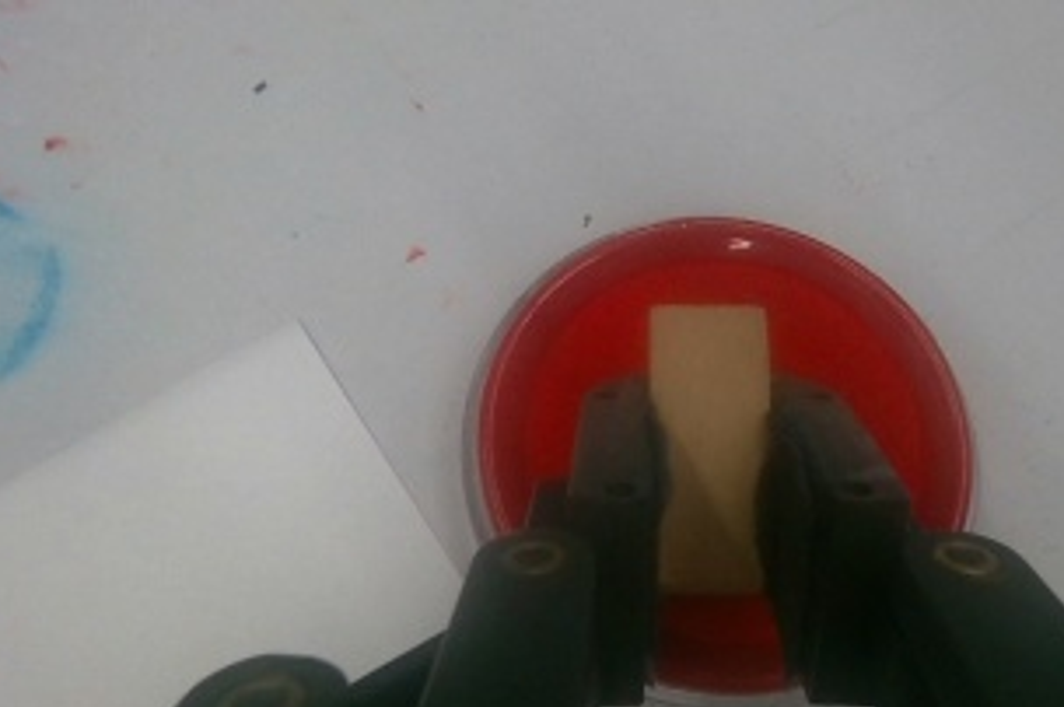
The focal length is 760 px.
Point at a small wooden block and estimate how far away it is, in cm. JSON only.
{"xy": [708, 341], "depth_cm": 9.6}
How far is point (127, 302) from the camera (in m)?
0.133
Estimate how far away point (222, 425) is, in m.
0.126
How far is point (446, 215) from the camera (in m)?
0.143
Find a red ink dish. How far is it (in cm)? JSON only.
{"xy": [852, 341], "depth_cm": 12.5}
